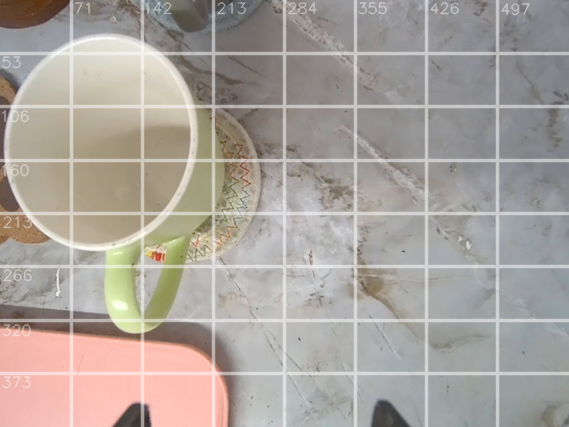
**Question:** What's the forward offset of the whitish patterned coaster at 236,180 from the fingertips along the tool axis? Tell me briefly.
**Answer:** 167 millimetres forward.

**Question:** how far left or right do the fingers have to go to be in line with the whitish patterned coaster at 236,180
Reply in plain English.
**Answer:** Roughly 18 millimetres to the left for the whitish patterned coaster at 236,180.

